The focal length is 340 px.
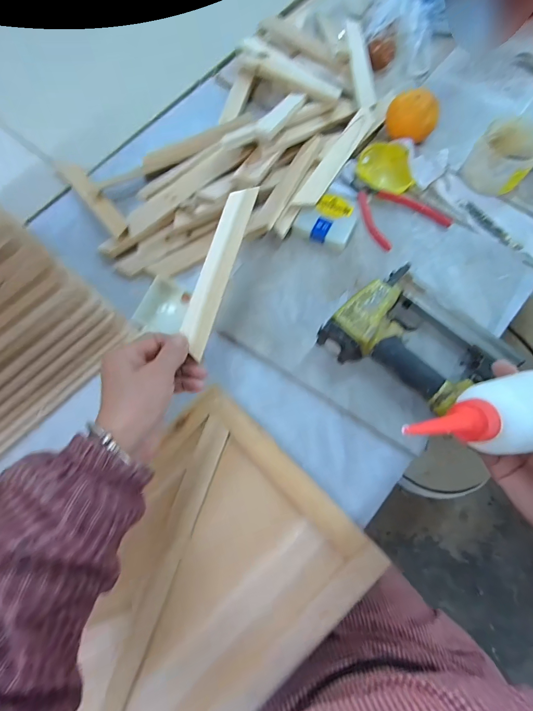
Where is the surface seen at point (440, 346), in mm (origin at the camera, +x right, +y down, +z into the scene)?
(206, -11, 398)

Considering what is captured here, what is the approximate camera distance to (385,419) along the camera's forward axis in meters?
0.374

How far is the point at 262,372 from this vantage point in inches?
15.74

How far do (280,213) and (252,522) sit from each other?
36.5 cm

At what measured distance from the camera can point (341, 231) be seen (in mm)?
431

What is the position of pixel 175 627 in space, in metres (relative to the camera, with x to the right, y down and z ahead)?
(-0.088, 0.263, 0.325)

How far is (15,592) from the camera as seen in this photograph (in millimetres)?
179

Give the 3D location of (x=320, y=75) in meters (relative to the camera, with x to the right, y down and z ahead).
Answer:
(0.085, -0.437, 0.524)

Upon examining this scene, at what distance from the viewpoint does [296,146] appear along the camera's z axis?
47.7 centimetres

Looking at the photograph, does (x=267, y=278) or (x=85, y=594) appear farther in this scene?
(x=267, y=278)

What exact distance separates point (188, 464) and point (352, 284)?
0.294m

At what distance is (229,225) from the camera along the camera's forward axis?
1.115 ft

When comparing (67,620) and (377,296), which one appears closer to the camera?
(67,620)

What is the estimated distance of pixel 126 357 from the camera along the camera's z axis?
10.59 inches

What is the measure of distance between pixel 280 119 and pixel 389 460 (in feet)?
1.399

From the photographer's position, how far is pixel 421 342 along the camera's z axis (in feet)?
1.321

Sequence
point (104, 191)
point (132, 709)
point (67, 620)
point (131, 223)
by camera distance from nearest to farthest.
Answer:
point (67, 620) < point (132, 709) < point (131, 223) < point (104, 191)

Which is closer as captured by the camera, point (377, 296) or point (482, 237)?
point (377, 296)

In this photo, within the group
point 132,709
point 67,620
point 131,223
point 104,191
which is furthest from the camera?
point 104,191

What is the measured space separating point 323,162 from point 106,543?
472 millimetres

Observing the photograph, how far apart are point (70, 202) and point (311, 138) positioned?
366 mm

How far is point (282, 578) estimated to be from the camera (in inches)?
13.21

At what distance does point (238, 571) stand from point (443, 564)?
0.843m
